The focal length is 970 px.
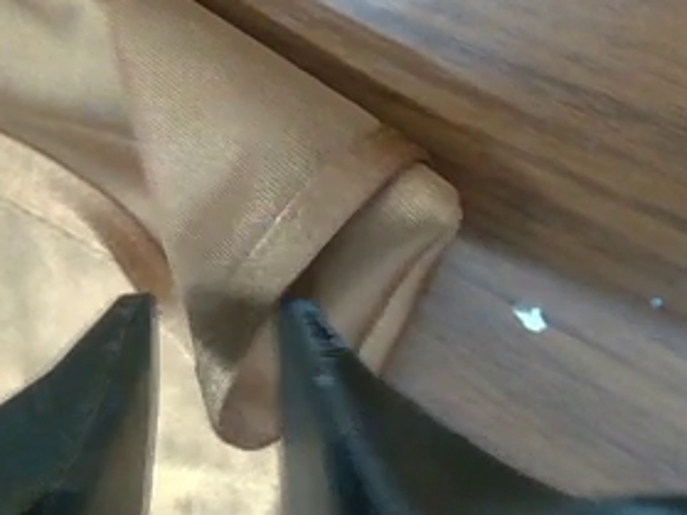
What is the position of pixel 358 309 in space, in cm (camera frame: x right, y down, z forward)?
(0.2, 0.8, 15.6)

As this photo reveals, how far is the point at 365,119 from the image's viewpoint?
0.15 meters

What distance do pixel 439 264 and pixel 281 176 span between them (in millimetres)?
40

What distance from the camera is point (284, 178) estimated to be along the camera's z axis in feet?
0.47

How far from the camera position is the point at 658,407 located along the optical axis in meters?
0.17

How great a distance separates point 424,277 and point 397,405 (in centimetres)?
7.2

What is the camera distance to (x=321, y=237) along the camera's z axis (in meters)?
0.14

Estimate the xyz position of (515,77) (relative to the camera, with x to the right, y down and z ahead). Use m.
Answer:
(0.025, -0.027, 0.147)

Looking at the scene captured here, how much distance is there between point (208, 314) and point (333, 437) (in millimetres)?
61

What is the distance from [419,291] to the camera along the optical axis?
17.5cm

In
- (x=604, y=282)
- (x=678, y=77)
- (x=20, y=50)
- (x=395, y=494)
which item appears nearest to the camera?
(x=395, y=494)

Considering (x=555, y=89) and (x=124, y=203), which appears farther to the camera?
(x=124, y=203)

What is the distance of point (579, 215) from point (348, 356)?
0.06 metres

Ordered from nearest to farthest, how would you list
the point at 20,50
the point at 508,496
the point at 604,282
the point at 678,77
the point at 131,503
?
1. the point at 508,496
2. the point at 131,503
3. the point at 678,77
4. the point at 604,282
5. the point at 20,50

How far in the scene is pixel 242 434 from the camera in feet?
0.54

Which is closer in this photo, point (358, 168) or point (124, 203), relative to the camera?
point (358, 168)

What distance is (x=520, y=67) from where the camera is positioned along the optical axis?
14.6cm

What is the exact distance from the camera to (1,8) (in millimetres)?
177

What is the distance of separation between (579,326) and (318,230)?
5.0 cm

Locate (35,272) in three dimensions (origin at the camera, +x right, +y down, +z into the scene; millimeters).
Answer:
(-73, 4, 223)

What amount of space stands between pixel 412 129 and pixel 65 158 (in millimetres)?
74

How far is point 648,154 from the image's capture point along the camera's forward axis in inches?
5.68

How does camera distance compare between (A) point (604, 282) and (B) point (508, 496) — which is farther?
(A) point (604, 282)
